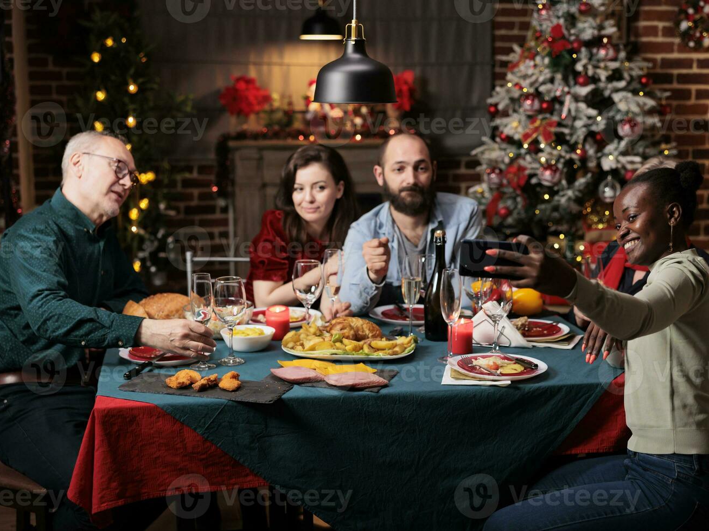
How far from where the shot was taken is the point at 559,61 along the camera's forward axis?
4.49 m

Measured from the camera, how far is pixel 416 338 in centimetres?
205

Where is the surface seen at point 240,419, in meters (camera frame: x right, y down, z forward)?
(-0.25, 0.34, 1.65)

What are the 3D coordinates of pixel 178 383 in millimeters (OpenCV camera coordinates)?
(-400, 268, 1694)

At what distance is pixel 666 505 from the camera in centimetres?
152

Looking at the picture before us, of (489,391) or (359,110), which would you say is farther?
(359,110)

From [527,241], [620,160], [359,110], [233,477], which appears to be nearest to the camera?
[527,241]

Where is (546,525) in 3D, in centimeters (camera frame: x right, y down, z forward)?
(40, 55, 155)

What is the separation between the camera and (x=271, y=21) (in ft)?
18.2

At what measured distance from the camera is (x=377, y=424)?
1695mm

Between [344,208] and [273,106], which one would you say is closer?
[344,208]

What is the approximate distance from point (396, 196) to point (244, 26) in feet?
10.9

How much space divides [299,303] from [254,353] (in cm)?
100

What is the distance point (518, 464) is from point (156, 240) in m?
3.83

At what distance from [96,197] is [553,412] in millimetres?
1509

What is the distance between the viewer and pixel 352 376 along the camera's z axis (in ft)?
5.69

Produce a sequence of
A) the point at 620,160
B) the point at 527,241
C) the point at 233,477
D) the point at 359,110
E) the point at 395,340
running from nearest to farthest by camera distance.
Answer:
the point at 527,241 < the point at 233,477 < the point at 395,340 < the point at 620,160 < the point at 359,110

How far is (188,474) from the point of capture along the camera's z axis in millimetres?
1656

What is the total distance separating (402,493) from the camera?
5.72 ft

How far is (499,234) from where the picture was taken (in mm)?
4603

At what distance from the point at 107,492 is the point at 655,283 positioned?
48.0 inches

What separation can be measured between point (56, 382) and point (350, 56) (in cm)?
128

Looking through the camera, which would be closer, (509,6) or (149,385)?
(149,385)
